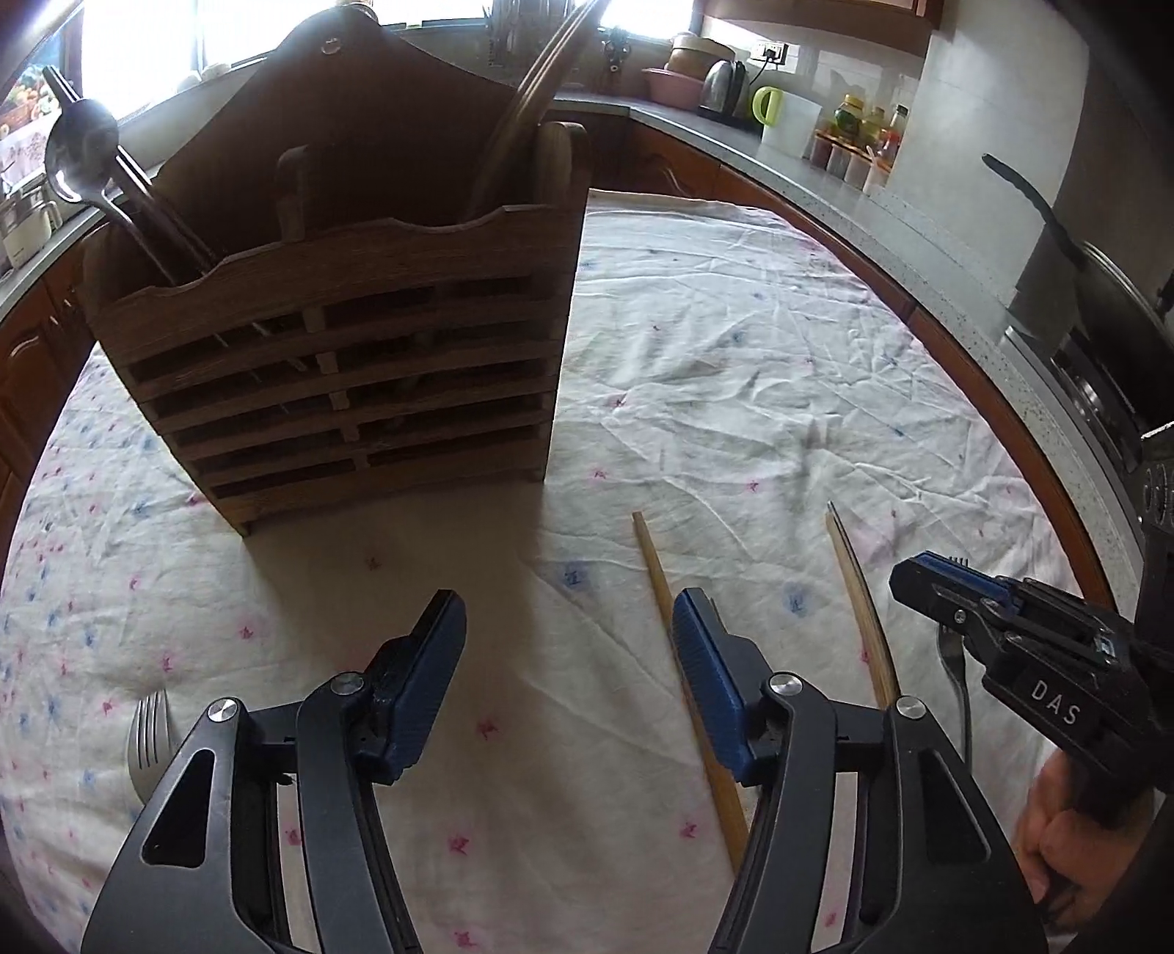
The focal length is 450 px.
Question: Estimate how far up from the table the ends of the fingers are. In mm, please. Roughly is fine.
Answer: 28 mm.

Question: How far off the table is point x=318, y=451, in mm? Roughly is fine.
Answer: 39 mm.

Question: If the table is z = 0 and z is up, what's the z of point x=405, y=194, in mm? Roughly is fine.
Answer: 105 mm.

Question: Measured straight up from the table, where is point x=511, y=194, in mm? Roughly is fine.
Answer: 106 mm.

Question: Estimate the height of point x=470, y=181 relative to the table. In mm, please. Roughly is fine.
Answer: 108 mm.

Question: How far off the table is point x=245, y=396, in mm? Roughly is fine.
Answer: 70 mm.

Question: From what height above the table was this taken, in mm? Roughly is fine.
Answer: 154 mm.

